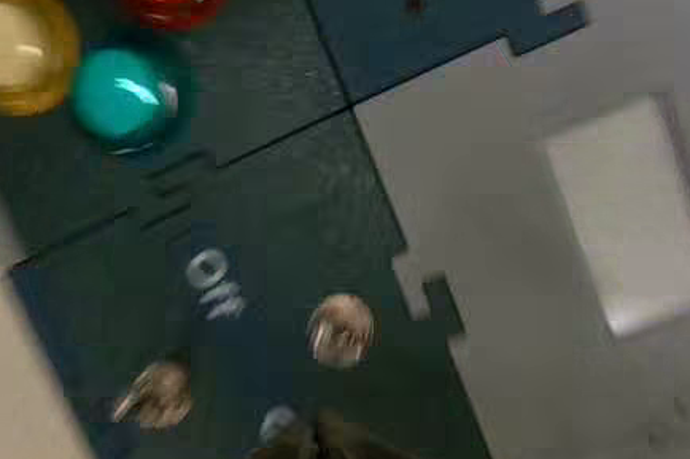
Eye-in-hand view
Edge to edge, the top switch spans 17 mm.
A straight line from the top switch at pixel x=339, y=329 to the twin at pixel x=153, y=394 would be 56 mm long.
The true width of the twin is 20 mm.
